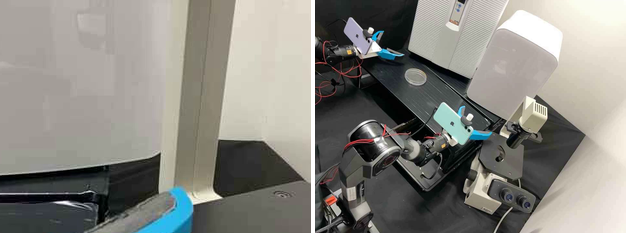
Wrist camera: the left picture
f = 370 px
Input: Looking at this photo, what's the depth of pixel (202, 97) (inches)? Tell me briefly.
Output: It's roughly 11.2 inches from the lens.
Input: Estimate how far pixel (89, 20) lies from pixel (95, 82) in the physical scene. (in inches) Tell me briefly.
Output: About 1.9 inches apart.
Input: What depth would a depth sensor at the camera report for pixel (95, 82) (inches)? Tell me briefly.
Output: Pixel (95, 82) sits about 12.6 inches away.
